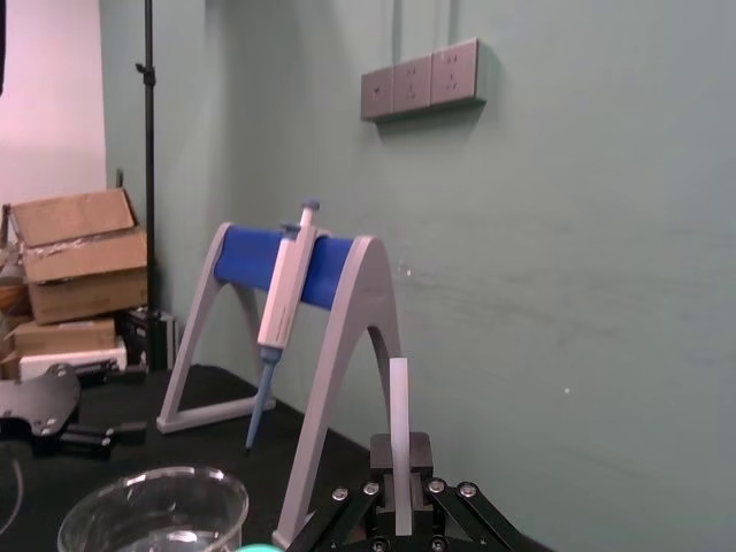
Camera distance of pixel (213, 135)? No need to be exact. -> 1.41 metres.
Range to pixel (465, 94)? No need to be exact. -> 0.70 metres.
Roughly how much farther back than pixel (481, 322) is pixel (10, 352)? No need to be exact. -> 0.84 metres.
